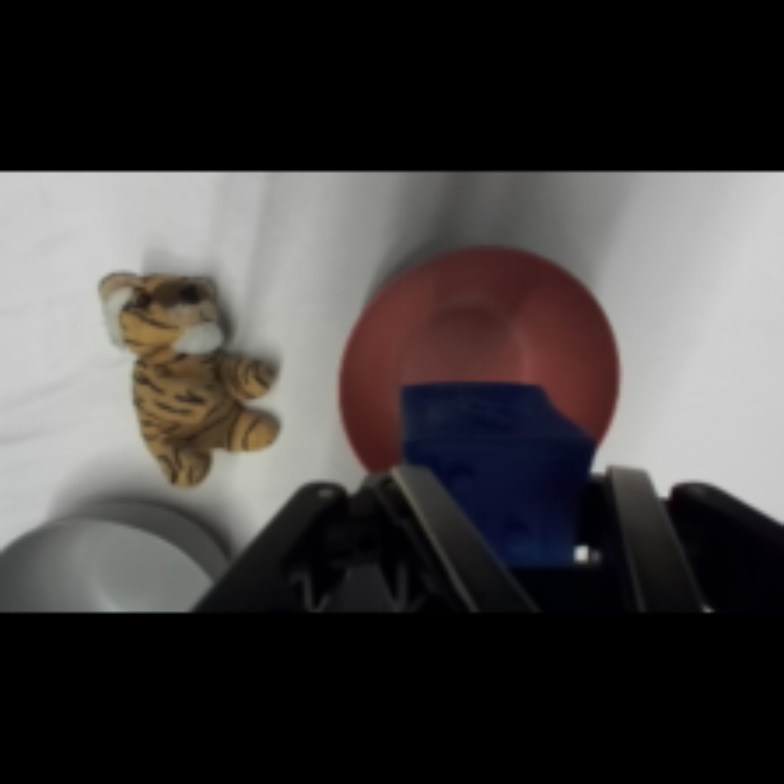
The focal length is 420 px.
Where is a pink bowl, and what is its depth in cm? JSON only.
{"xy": [460, 323], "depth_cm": 30.6}
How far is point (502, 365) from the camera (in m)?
0.315
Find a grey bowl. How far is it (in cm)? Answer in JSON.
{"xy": [96, 561], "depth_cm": 34.6}
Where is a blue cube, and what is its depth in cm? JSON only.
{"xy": [495, 474], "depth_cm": 11.9}
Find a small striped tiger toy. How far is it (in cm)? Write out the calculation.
Pixel: (190, 372)
Edges: (169, 274), (225, 451)
Apparent span = √((225 − 169)² + (451 − 274)²) = 186 px
True span ≈ 12.6 cm
Distance = focal length × true span ÷ apparent span = 420 × 12.6 ÷ 186 = 28.5 cm
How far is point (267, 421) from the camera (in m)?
0.313
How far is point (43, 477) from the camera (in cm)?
33.5
